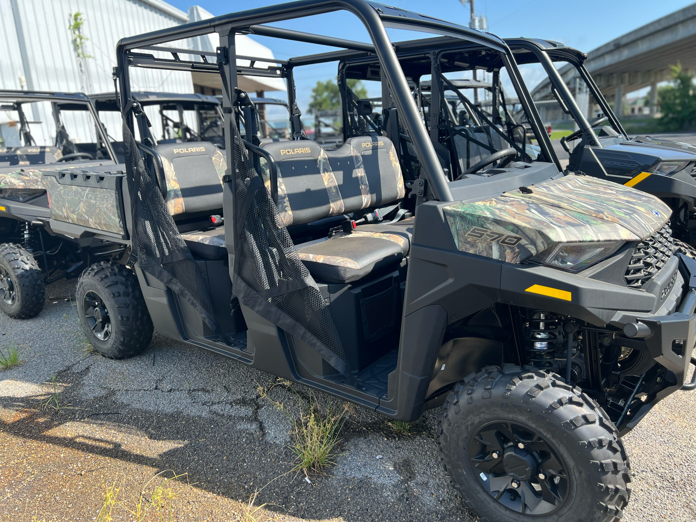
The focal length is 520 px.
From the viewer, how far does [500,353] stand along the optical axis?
2.37 m

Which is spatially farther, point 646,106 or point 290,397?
point 646,106

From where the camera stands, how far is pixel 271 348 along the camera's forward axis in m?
2.75

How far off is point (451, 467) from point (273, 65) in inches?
140

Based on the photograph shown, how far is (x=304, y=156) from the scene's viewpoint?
317 centimetres

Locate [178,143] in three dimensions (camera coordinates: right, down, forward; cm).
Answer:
(-114, -79, 349)

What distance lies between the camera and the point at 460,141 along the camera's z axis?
5.45 m

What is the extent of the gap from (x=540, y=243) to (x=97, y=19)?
16.5 m

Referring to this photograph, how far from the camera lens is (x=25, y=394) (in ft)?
11.3

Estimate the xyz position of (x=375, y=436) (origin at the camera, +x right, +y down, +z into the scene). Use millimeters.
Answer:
(149, 957, 2832)

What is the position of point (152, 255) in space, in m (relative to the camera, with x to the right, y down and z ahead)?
(-1.18, -0.03, 3.13)

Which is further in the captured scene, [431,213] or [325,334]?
[325,334]

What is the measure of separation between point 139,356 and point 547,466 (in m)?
3.07

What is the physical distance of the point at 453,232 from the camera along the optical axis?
1979 mm

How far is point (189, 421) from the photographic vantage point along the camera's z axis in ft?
10.0

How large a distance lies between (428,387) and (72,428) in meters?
2.15

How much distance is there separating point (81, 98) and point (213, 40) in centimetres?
1315

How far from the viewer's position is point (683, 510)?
2195 mm

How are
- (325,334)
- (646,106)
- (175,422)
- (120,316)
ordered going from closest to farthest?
(325,334) → (175,422) → (120,316) → (646,106)

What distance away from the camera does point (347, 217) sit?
3.43 meters

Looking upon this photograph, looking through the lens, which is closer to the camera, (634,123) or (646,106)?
(634,123)

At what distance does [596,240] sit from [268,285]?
1472 mm

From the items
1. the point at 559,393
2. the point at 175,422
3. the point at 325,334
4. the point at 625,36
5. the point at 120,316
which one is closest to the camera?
the point at 559,393
